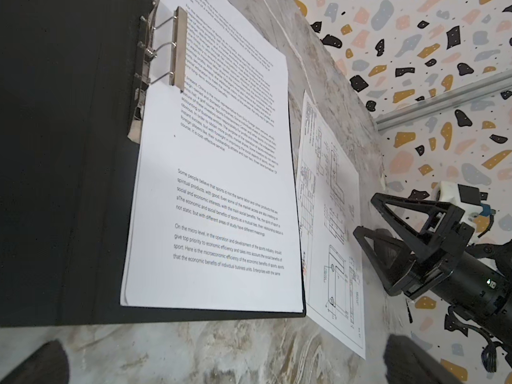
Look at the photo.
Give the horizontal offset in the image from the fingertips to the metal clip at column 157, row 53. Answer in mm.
Left 50 millimetres.
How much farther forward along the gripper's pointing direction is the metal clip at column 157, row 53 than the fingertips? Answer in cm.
About 20 centimetres.
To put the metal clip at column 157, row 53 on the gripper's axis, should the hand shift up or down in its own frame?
Up.
